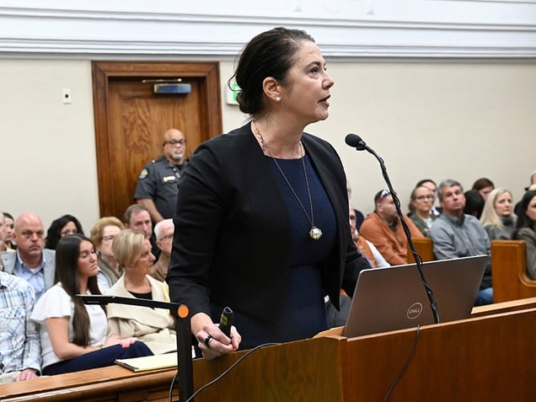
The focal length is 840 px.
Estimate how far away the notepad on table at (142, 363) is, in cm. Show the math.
Edges: (115, 363), (177, 355)
Actual span ≈ 19.6 cm
Span in the image = √((177 - 115)² + (363 - 355)²) = 63 px
Distance = focal length × actual span / span in the image = 840 × 19.6 / 63 = 261.3 cm
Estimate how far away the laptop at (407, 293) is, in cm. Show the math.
Edges: (343, 335), (489, 258)
Actual span ≈ 33.9 cm
Span in the image = √((489 - 343)² + (335 - 258)²) = 165 px
Distance = focal length × actual span / span in the image = 840 × 33.9 / 165 = 172.6 cm
